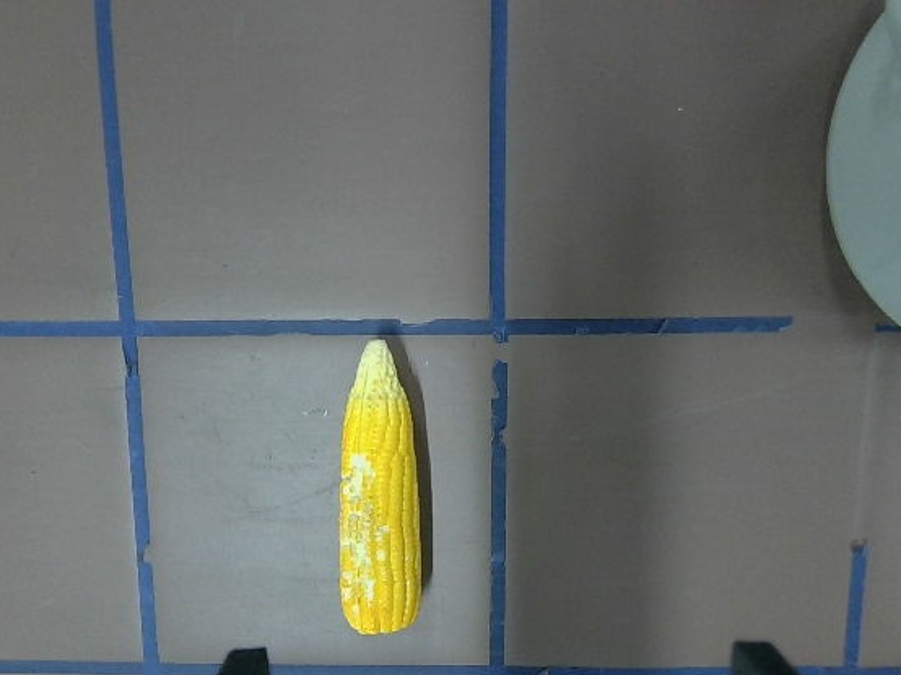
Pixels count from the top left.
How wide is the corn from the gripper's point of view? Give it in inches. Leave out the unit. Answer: 1.8
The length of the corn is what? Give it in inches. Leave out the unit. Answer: 7.2
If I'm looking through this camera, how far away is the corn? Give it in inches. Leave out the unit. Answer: 17.8
